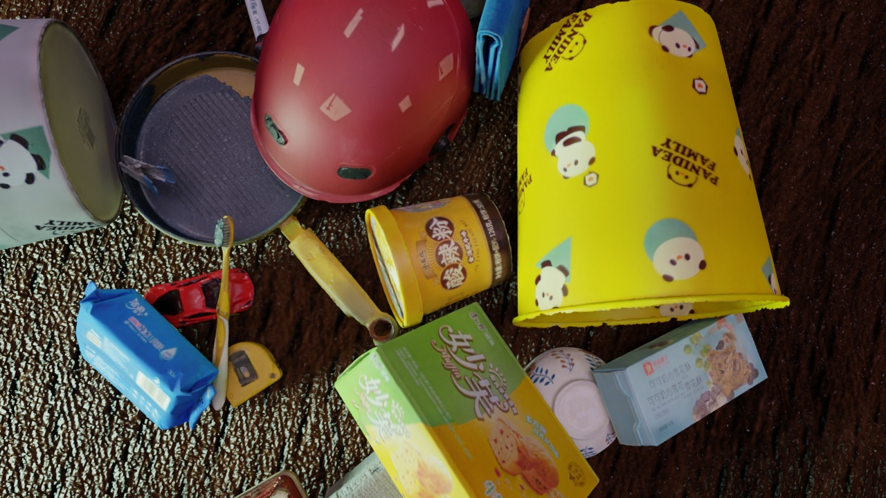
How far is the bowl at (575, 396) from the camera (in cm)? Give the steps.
Edges: (546, 350), (610, 444)
True span ≈ 11.3 cm
Span in the image = √((610 - 546)² + (444 - 350)²) = 114 px
Focal length ≈ 640 px
Distance from the camera = focal length · true span / span in the image = 640 · 11.3 / 114 = 63.4 cm
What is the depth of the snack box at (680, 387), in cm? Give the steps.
Edges: (609, 416), (755, 343)
True span ≈ 15.8 cm
Span in the image = √((755 - 609)² + (416 - 343)²) = 163 px
Distance from the camera = focal length · true span / span in the image = 640 · 15.8 / 163 = 62.0 cm
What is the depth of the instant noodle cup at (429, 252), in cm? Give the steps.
Edges: (377, 272), (506, 229)
True span ≈ 13.2 cm
Span in the image = √((506 - 377)² + (272 - 229)²) = 136 px
Distance from the camera = focal length · true span / span in the image = 640 · 13.2 / 136 = 62.1 cm
